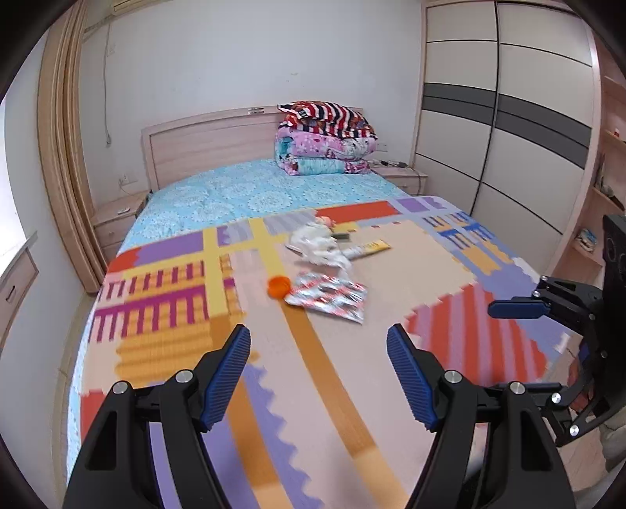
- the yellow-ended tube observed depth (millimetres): 370
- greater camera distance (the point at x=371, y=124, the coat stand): No coat stand in view
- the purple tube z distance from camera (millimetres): Not in view
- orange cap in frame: True
